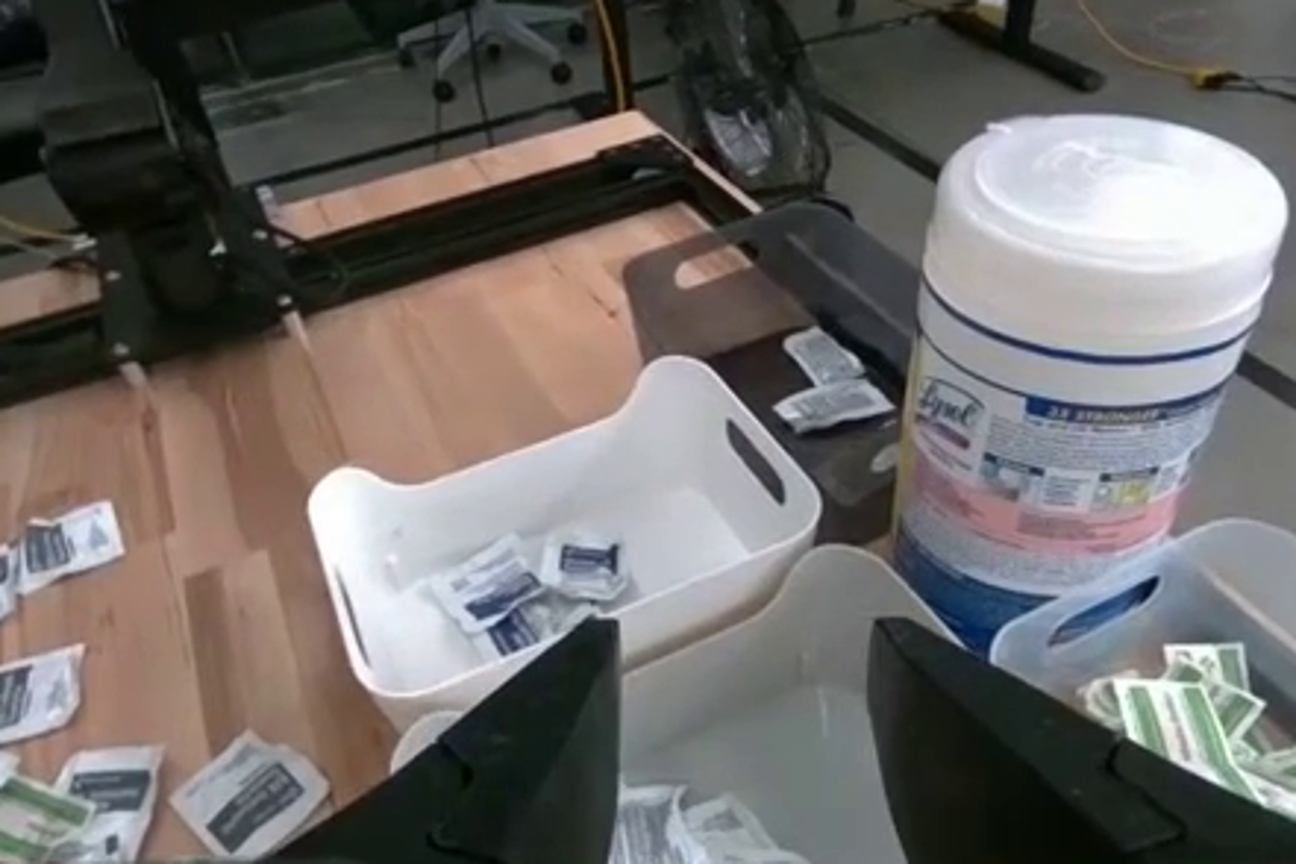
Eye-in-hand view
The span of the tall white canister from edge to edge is 0.094 m.
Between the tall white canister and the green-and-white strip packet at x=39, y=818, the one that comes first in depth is the tall white canister.
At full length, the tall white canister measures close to 0.195 m.
